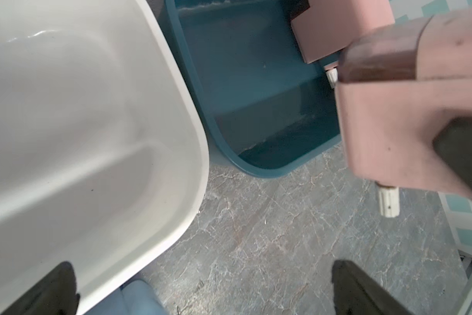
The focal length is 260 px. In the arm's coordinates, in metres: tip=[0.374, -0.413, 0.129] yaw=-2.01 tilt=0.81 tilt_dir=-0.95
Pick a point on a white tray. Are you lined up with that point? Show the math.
White tray: pixel (18, 152)
Where the gripper would land, going straight down: (158, 251)
Gap right in the image ≈ -0.076 m
Gap up in the image ≈ 0.052 m
Image right, in the arm's axes = (cos(yaw), sin(yaw)) = (cos(-2.01), sin(-2.01)) = (-0.425, -0.905)
Image up, in the arm's axes = (-sin(yaw), cos(yaw)) = (0.905, -0.425)
Move = gap right * image right + gap up * image up = -0.076 * (-0.425, -0.905) + 0.052 * (0.905, -0.425) = (0.079, 0.047) m
Target = tip + move = (0.374, -0.413) + (0.079, 0.047) = (0.453, -0.366) m
Length of the move = sqrt(0.079^2 + 0.047^2) = 0.092 m
Lined up (within 0.02 m)? 0.092 >= 0.02, so no
